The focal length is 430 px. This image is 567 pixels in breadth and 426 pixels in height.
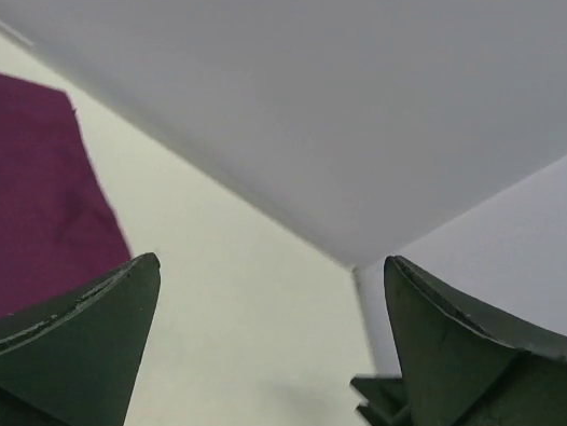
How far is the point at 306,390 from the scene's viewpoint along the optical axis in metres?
0.783

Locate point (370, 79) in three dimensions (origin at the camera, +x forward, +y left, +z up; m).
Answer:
(0.807, -0.165, 0.255)

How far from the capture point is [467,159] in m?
0.975

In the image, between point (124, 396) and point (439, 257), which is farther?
point (439, 257)

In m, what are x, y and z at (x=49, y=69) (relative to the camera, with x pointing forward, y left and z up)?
(0.724, 0.400, 0.245)

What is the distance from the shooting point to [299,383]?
2.551 feet

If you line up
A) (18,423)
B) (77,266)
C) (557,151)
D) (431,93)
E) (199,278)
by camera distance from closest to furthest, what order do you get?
(18,423) → (77,266) → (199,278) → (431,93) → (557,151)

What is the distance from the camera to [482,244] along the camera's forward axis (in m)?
1.048

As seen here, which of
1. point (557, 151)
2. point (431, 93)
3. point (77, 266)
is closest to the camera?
point (77, 266)

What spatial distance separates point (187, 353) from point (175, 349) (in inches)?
0.79

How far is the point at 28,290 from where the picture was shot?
423 mm

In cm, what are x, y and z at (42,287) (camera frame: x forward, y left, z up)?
(43.4, 24.7, -7.6)

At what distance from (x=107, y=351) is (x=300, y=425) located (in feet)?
2.274

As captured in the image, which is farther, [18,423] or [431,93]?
[431,93]

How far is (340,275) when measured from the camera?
1176mm

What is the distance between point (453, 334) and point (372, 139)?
33.95 inches

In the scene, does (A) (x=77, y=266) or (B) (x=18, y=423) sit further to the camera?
(A) (x=77, y=266)

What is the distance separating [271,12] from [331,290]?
0.667 meters

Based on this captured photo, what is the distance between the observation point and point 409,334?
12.1cm

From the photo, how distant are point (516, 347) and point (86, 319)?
0.288ft

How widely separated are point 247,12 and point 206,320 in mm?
509

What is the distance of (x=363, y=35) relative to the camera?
743mm

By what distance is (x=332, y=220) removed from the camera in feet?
3.619
